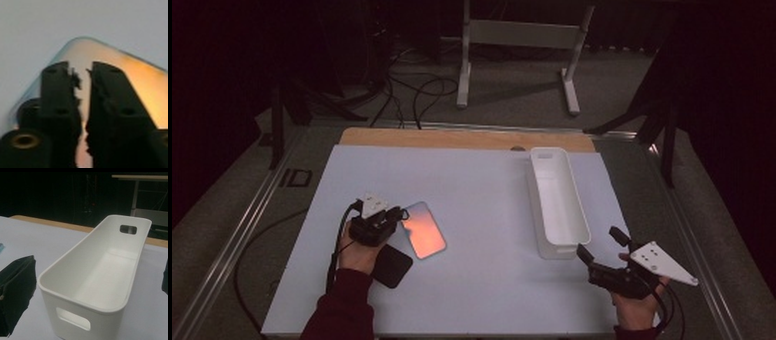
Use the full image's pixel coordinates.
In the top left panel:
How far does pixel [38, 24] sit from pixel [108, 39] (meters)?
It comes to 0.046 m.

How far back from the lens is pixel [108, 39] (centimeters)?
The depth is 20.4 cm.

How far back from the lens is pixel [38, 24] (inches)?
8.1 in from the camera.

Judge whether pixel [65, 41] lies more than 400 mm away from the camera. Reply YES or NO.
NO.

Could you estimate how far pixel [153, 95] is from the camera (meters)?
Depth: 0.180 m.

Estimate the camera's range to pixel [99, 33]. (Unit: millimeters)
Looks like 206 mm.

